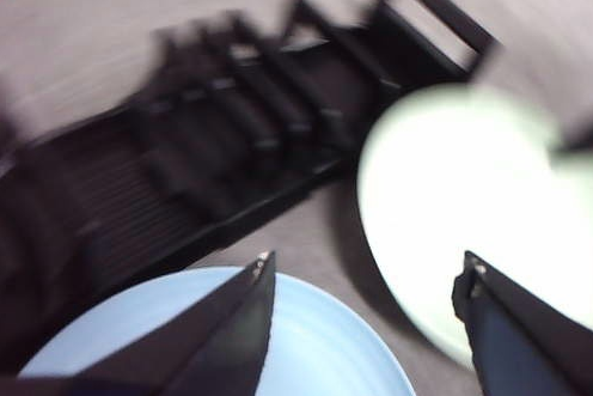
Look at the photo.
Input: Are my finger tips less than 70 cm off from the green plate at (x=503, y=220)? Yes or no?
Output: yes
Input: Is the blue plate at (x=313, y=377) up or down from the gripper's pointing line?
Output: down
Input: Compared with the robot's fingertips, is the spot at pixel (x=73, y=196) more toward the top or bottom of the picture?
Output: top
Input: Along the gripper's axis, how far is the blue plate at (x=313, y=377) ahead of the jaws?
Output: 12.3 cm
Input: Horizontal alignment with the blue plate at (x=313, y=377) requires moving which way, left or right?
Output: left
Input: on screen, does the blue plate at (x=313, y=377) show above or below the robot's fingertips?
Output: below
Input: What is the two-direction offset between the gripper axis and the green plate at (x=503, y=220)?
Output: right 10.1 cm; down 11.3 cm
